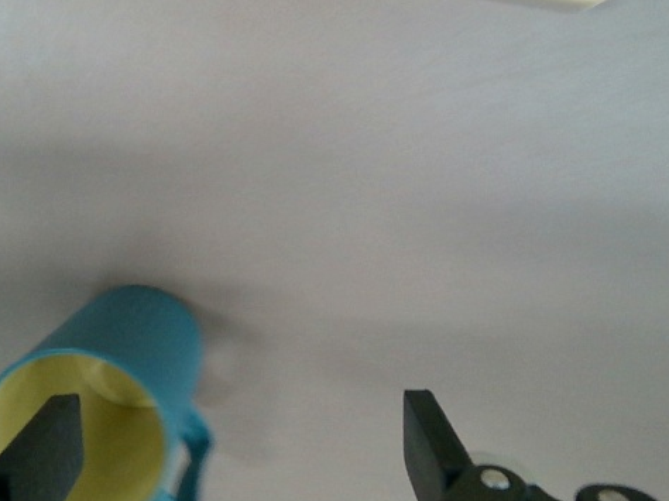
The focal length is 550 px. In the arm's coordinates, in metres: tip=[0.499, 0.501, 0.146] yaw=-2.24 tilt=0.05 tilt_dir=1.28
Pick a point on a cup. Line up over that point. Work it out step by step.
Cup: pixel (100, 419)
Where the gripper would land: (269, 276)
Error right in the picture ≈ -0.088 m
Error up in the picture ≈ -0.067 m
Picture right, in the arm's axes = (cos(yaw), sin(yaw)) = (cos(-2.24), sin(-2.24)) = (-0.620, -0.784)
Picture up, in the arm's axes = (-sin(yaw), cos(yaw)) = (0.784, -0.620)
Move = error right · picture right + error up · picture up = -0.088 · (-0.620, -0.784) + (-0.067) · (0.784, -0.620) = (0.002, 0.111) m
Target = tip + move = (0.499, 0.501) + (0.002, 0.111) = (0.501, 0.612) m
Length of the move = √(0.002² + 0.111²) = 0.111 m
Lined up already (within 0.02 m)? 0.111 ≥ 0.02, so no
